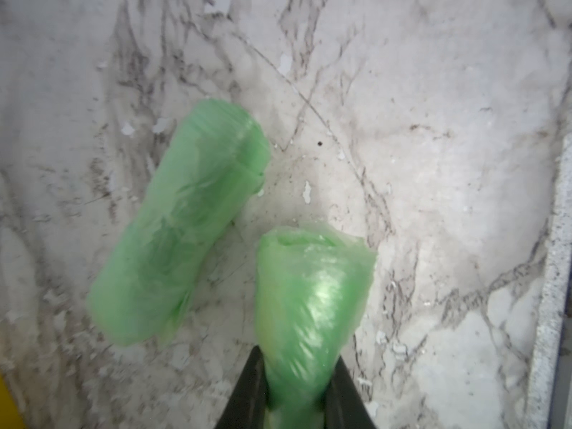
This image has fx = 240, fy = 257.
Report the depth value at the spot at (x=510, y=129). 10.7 cm
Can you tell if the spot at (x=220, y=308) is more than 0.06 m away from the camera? yep
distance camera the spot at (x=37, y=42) 14.0 cm
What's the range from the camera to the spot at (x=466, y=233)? 11.3 cm
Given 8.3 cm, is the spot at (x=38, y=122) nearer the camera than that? nope
